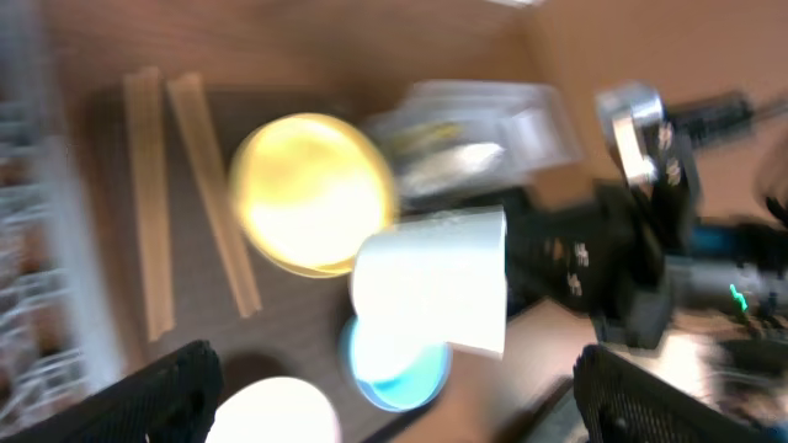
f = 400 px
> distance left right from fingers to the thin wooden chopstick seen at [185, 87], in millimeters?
Left by 219 millimeters.
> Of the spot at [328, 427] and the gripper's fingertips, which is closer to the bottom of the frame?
The spot at [328, 427].
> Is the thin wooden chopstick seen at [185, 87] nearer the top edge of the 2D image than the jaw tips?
Yes.
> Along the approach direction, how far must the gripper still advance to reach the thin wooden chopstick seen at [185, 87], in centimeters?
~35.7 centimeters.
